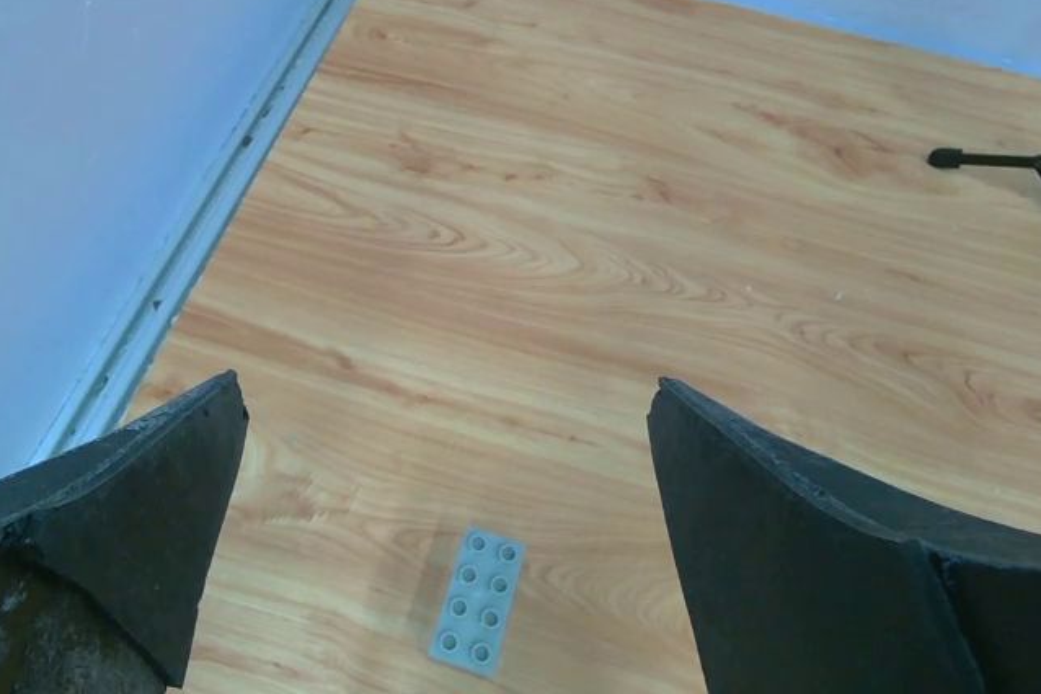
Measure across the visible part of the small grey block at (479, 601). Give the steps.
Real span ≈ 3.2 cm
Edge pixels: (447, 592), (509, 611)
Apparent span = √((509 - 447)² + (611 - 592)²) = 65 px
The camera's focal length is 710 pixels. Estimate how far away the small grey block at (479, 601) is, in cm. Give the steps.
Distance from the camera = focal length · real span / apparent span = 710 · 3.2 / 65 = 35.0 cm
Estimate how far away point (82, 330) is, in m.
0.462
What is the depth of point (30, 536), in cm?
7.2
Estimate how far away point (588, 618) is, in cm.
38.0
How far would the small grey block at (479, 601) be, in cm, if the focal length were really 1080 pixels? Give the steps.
Distance from the camera = focal length · real span / apparent span = 1080 · 3.2 / 65 = 53.2 cm
